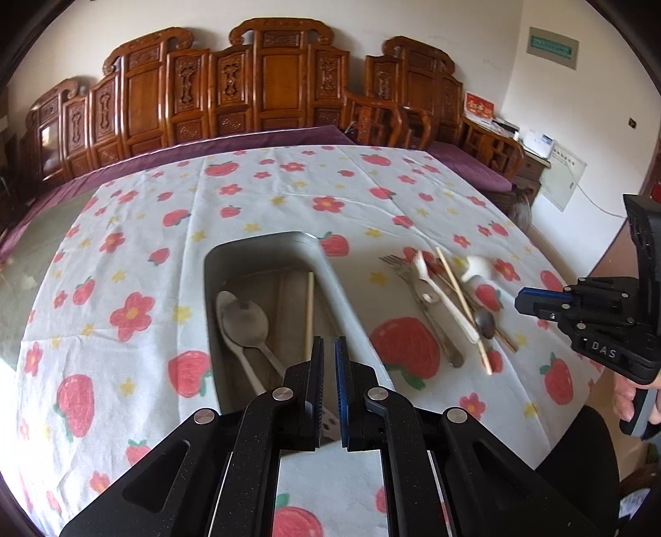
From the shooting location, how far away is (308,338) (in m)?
0.243

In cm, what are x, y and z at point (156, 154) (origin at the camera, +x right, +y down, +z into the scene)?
(-78.6, -57.3, 84.8)

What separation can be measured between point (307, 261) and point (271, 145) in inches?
32.53

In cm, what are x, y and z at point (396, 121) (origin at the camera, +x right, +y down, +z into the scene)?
(22.5, -54.2, 72.0)

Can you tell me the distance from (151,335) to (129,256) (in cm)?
16.0

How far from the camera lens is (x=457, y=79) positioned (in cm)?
111.5

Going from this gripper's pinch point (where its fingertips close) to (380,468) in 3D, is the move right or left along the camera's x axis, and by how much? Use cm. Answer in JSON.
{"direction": "right", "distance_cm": 4.2}

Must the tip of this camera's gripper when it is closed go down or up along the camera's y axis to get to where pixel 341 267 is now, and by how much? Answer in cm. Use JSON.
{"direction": "up", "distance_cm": 5.2}

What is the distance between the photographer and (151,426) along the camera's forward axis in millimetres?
161

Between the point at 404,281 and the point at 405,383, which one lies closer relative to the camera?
the point at 405,383

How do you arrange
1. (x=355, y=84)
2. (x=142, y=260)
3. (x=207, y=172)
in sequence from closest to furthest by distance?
(x=142, y=260)
(x=207, y=172)
(x=355, y=84)

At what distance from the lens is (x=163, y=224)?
1.141 ft

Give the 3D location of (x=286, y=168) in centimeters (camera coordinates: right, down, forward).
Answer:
(-9.5, -24.5, 50.8)

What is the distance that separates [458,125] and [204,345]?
1.781 m

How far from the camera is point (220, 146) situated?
880mm

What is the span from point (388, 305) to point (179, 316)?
0.781 ft

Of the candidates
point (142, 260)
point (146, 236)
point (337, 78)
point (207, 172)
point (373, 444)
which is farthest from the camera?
point (337, 78)

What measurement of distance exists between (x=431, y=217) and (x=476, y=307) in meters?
0.212

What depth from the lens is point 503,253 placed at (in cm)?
39.6

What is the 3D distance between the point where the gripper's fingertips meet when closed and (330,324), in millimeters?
132

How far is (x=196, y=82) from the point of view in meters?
0.801

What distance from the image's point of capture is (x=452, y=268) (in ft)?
1.130

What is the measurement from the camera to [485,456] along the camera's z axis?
0.163ft

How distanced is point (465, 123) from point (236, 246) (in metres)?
1.681

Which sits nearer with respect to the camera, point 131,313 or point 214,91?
point 131,313

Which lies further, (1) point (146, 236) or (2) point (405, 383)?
(1) point (146, 236)

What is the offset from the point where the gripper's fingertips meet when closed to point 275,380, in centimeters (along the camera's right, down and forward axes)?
(-4.9, 5.5, 8.2)
